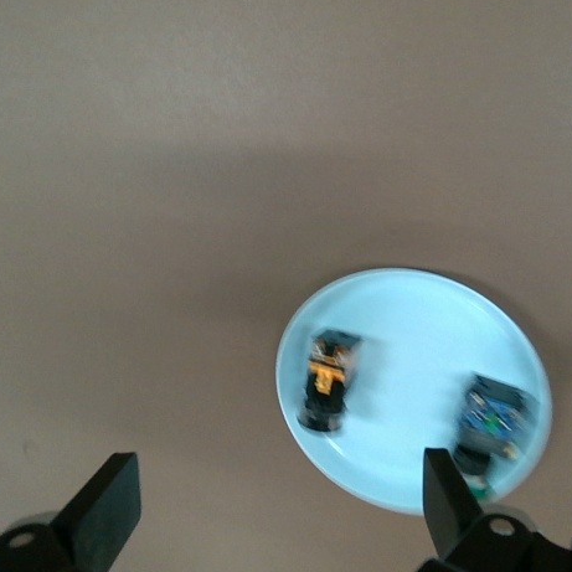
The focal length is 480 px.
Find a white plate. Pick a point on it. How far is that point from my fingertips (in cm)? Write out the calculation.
Where the fingertips would meet: pixel (285, 461), depth ≈ 16.4 cm
White plate: pixel (431, 333), depth ≈ 31.7 cm
Forward = object depth - fingertip depth = 31.7 - 16.4 = 15.3 cm
Right of the fingertips ≈ 8.7 cm
Down from the fingertips ≈ -2.7 cm
Distance = sqrt(forward^2 + right^2 + down^2) = sqrt(15.3^2 + 8.7^2 + (-2.7)^2) = 17.8 cm
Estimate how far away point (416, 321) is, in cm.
31.8
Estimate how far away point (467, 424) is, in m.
0.302
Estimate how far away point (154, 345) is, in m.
0.401
